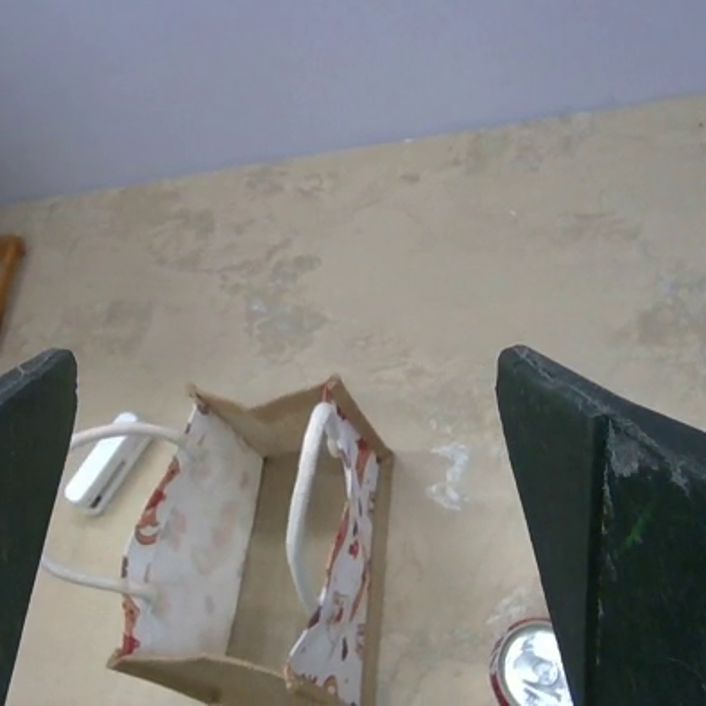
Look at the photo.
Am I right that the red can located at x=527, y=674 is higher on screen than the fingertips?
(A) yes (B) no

(B)

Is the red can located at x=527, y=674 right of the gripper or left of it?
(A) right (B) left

(A)

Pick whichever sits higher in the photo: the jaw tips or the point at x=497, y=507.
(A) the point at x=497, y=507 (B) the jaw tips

(B)

